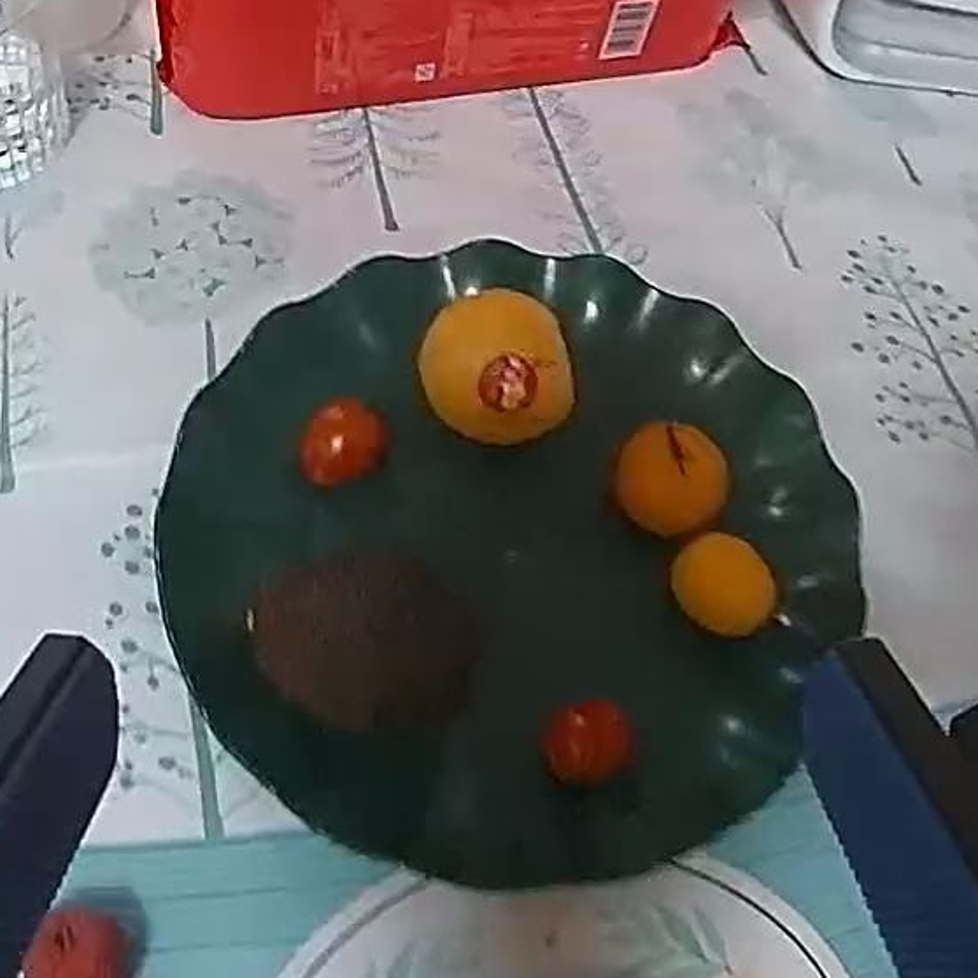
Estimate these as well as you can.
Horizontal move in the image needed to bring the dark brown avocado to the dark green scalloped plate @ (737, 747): right.
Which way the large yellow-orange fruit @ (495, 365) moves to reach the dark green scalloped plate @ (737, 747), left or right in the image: right.
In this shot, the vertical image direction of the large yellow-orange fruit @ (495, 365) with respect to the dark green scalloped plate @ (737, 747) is up.
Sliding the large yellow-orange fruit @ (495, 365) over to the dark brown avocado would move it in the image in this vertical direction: down.
